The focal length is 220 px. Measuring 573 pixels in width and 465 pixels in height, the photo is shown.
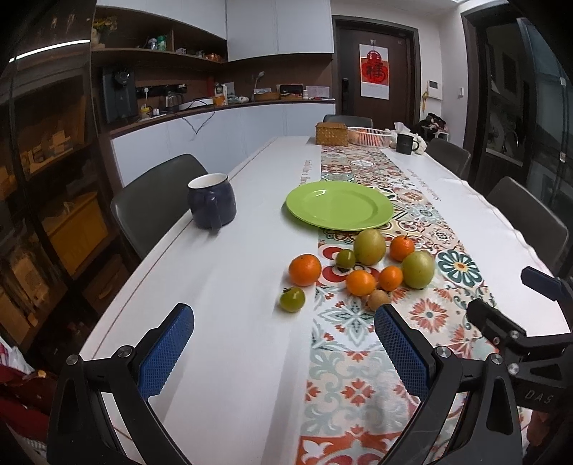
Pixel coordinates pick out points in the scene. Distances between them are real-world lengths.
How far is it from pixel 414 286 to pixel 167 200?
1.754 feet

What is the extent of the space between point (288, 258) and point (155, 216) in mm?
320

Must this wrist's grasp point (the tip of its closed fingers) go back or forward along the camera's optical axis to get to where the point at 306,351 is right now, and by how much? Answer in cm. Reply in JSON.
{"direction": "forward", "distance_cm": 7.5}

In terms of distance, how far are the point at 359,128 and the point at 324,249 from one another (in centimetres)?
109.5

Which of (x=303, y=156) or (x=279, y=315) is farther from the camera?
(x=303, y=156)

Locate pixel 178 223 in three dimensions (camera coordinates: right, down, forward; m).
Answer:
(-0.226, -0.041, 0.431)

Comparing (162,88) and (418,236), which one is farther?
(162,88)

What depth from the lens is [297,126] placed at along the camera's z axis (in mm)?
1920

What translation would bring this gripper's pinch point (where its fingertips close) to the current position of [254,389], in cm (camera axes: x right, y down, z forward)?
(-2.8, 10.4, 4.3)

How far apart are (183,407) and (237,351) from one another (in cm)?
8.7

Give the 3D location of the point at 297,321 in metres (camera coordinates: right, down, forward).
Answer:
(0.015, 0.088, 0.238)

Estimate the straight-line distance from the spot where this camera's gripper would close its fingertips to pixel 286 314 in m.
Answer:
0.126

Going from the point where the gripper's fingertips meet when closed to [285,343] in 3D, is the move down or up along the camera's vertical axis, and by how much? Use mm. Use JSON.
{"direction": "down", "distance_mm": 71}

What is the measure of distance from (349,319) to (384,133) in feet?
3.899

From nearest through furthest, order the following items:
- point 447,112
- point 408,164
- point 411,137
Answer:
point 408,164 < point 411,137 < point 447,112

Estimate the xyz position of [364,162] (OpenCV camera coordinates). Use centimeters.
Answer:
(29.5, -29.6, 73.8)

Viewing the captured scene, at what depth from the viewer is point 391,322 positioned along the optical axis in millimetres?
88

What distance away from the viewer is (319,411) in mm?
153

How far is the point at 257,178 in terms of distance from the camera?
62.5cm

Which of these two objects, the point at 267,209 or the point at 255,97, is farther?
the point at 255,97

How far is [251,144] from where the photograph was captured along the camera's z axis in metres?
2.091

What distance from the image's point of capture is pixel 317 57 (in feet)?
5.187

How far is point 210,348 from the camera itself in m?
0.210

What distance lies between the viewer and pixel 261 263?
0.322m

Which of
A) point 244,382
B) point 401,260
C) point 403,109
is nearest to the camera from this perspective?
point 244,382

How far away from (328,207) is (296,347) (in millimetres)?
306

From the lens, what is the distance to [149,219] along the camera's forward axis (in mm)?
413
